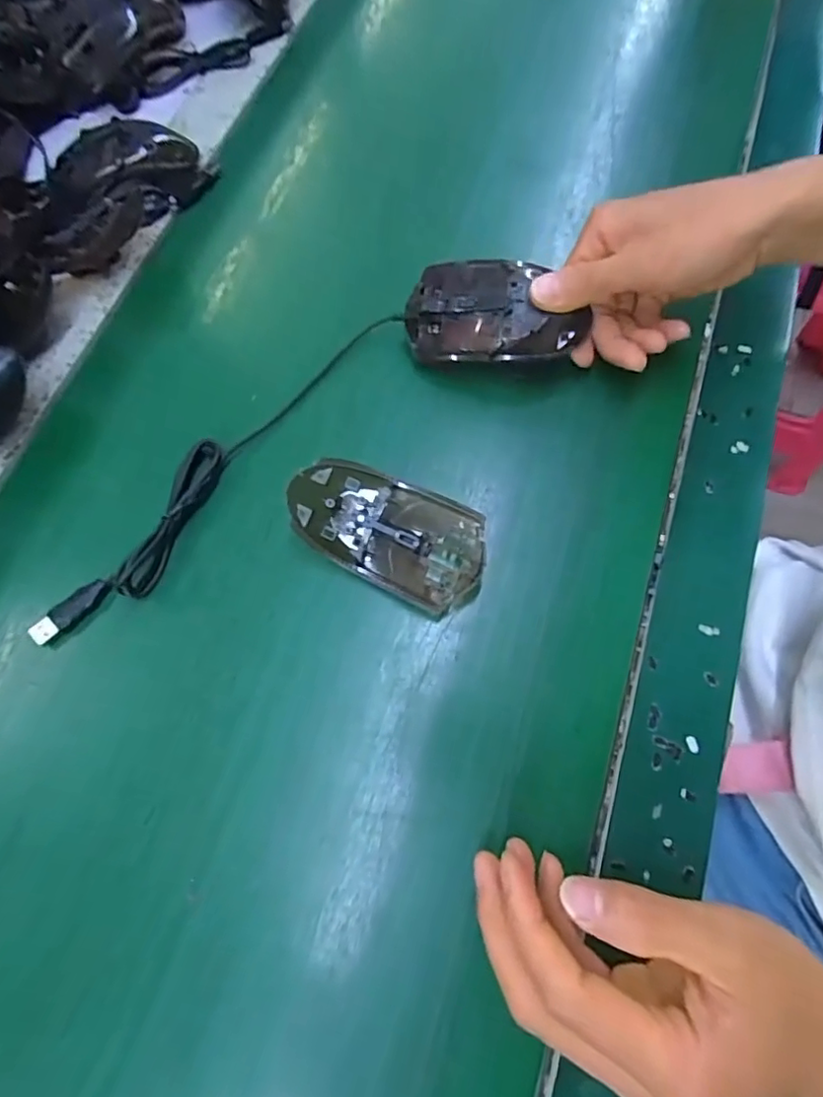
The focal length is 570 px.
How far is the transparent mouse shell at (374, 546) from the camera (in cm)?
32.1
